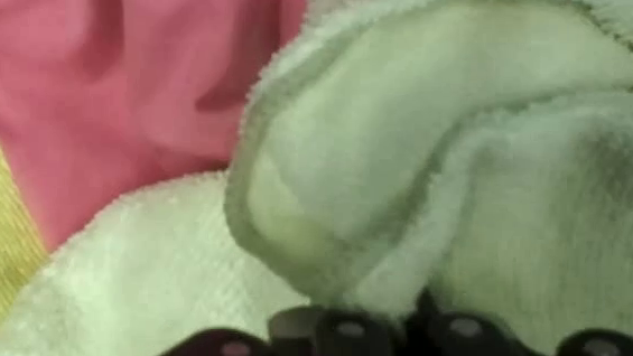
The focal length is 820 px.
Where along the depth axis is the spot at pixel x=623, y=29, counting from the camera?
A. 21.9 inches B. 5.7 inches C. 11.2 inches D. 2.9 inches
B.
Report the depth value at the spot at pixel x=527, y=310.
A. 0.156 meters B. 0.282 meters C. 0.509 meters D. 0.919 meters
A.
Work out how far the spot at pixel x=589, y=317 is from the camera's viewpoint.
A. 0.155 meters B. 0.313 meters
A.
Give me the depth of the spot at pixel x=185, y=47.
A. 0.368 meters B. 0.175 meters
B.
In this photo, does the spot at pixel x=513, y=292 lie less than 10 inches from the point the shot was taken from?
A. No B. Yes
B.
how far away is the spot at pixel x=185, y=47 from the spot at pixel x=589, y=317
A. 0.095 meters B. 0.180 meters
A.
